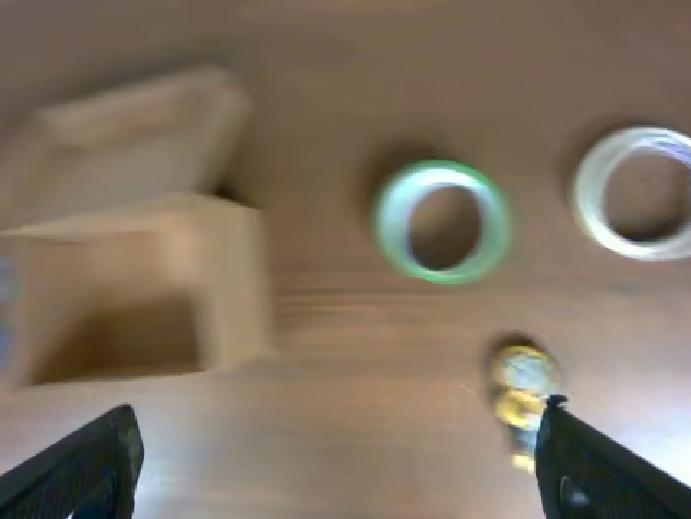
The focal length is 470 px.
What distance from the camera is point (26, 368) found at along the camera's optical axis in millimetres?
404

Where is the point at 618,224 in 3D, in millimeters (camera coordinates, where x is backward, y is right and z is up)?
(-365, 213, 28)

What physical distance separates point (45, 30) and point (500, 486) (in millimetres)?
642

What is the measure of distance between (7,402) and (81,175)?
28.7 centimetres

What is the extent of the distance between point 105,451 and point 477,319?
0.34 meters

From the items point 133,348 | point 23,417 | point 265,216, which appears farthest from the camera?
point 23,417

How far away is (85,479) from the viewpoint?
7.5cm

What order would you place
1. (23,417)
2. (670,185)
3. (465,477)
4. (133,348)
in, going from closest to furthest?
1. (670,185)
2. (465,477)
3. (133,348)
4. (23,417)

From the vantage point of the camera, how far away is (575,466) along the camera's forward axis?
0.264ft

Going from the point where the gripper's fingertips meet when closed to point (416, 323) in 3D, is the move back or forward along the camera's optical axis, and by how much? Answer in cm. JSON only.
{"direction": "forward", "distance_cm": 30.6}

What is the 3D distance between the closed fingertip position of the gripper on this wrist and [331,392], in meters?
0.33

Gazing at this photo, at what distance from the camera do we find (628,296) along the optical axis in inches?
14.30

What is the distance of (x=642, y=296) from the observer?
1.184 ft

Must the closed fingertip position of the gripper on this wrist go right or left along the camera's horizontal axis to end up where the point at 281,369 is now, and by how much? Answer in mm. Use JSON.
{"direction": "left", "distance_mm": 58}

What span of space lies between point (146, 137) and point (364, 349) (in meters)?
0.29

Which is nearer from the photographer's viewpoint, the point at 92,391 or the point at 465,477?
the point at 465,477

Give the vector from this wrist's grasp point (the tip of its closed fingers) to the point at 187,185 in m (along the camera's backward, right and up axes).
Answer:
(-0.253, -0.117, 0.090)

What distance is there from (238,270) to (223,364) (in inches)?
3.29

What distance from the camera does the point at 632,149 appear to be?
353mm

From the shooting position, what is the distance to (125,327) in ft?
1.53

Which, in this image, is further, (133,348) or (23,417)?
(23,417)

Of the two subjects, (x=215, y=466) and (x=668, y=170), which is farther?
(x=215, y=466)

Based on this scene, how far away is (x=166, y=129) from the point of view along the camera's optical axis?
1.474ft

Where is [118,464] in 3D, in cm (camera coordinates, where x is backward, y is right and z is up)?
(-8.6, -4.2, -3.8)

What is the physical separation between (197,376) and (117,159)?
0.708 feet

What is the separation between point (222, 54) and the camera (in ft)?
1.47

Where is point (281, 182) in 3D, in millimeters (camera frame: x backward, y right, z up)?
(-432, -59, 71)
